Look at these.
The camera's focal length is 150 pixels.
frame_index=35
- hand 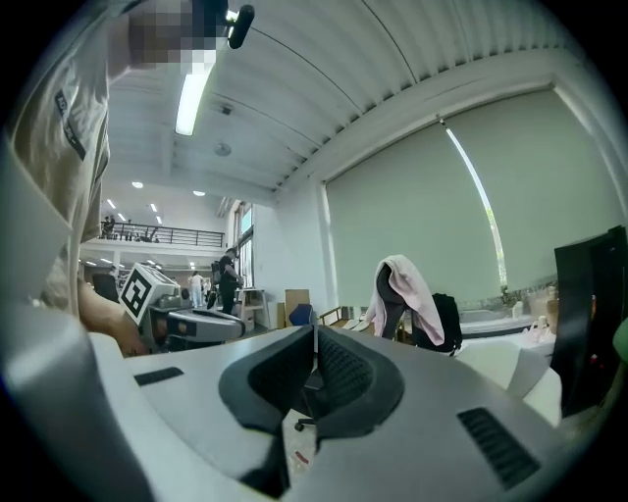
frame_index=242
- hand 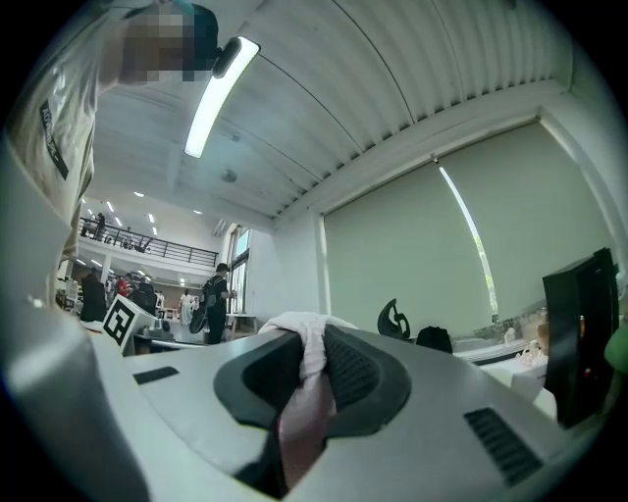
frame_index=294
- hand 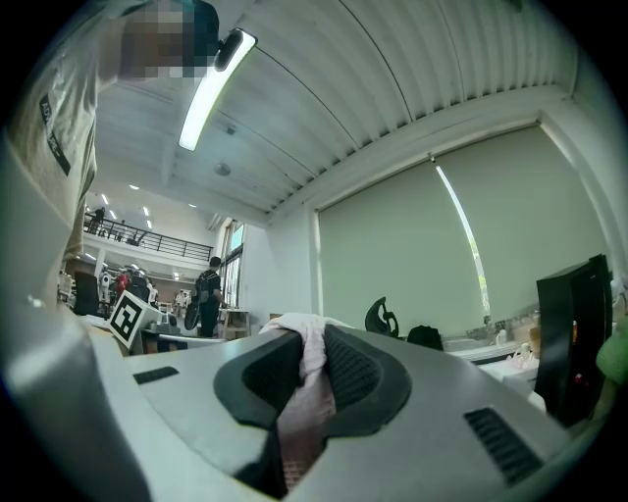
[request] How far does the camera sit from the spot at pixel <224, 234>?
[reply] Looking through the camera, the spot at pixel <224, 234> is about 6.89 meters away.
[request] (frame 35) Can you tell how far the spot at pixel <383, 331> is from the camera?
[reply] The camera is separated from the spot at pixel <383, 331> by 0.53 meters.
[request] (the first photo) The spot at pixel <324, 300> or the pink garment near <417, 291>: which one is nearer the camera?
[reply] Of the spot at pixel <324, 300> and the pink garment near <417, 291>, the one in front from the camera's view is the pink garment near <417, 291>.
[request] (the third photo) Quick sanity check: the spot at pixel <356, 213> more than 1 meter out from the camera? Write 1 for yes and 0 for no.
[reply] 1
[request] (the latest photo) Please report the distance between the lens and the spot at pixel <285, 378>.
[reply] Seen from the camera, the spot at pixel <285, 378> lies at a depth of 0.07 meters.
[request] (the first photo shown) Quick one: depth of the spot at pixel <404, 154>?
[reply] The camera sees the spot at pixel <404, 154> at a depth of 1.35 meters.
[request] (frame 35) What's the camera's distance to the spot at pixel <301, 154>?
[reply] As far as I can tell, the spot at pixel <301, 154> is 2.02 meters from the camera.
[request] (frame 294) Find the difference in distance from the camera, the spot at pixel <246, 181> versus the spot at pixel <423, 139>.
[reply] Seen from the camera, the spot at pixel <246, 181> lies further off than the spot at pixel <423, 139> by about 0.92 meters.
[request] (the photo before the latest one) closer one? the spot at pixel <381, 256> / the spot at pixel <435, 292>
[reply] Out of the spot at pixel <381, 256> and the spot at pixel <435, 292>, closest to the camera is the spot at pixel <435, 292>.
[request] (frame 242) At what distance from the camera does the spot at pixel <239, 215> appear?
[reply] Measured from the camera, the spot at pixel <239, 215> is 2.58 meters away.
